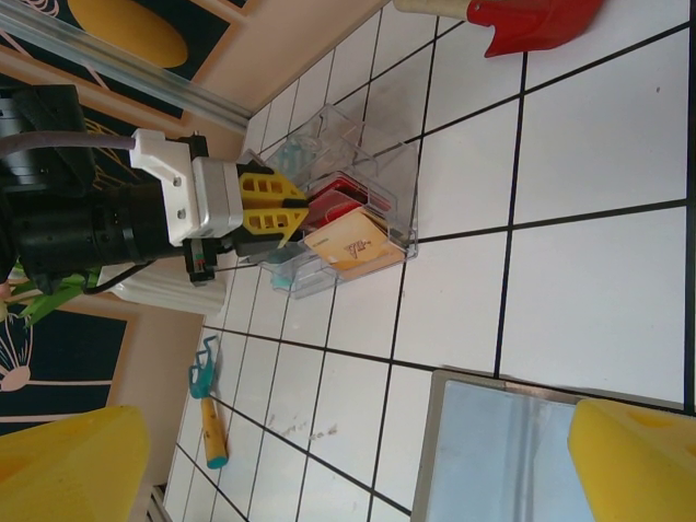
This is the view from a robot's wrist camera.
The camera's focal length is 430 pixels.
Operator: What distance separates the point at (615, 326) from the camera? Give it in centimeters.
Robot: Looks like 22.0 centimeters.
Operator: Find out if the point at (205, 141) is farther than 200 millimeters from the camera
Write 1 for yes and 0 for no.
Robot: 1
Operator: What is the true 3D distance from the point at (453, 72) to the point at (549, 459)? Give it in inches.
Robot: approx 12.0 inches
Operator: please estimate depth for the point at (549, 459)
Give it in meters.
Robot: It's about 0.224 meters away.
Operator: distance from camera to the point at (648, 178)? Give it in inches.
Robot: Somewhere near 8.8 inches.
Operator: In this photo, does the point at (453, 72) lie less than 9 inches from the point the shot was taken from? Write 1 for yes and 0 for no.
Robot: 0
